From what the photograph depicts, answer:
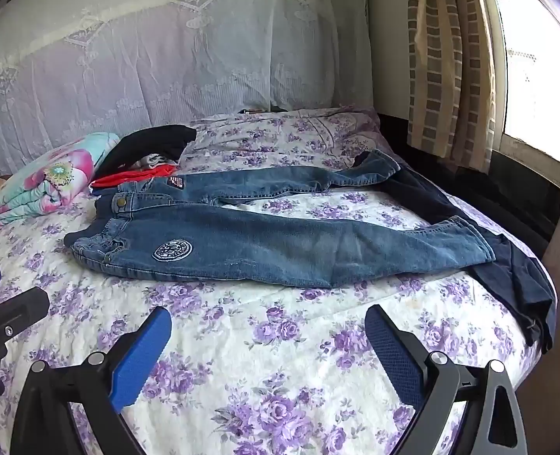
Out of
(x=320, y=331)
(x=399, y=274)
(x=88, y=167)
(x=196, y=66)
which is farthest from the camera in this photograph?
(x=196, y=66)

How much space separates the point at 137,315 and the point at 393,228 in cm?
38.2

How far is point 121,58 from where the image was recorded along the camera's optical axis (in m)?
0.552

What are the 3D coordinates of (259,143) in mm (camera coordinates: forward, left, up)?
(700, 61, 258)

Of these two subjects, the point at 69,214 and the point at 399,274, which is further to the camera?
the point at 69,214

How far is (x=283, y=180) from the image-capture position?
49.9 centimetres

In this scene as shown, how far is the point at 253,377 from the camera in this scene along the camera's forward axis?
158 mm

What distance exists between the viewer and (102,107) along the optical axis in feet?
2.019

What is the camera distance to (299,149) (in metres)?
0.702

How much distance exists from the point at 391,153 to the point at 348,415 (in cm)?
76.2

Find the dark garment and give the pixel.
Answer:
(518, 283)

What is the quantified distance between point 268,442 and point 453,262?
28.7cm

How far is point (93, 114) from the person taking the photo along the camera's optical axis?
61.4 cm

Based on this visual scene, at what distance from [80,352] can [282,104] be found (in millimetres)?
881

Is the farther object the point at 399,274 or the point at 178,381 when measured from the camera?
the point at 399,274

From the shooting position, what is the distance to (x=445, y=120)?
1.656 ft

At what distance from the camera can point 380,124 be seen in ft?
2.693

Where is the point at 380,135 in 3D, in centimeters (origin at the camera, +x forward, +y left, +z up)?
(74.0, -35.0, 32.2)
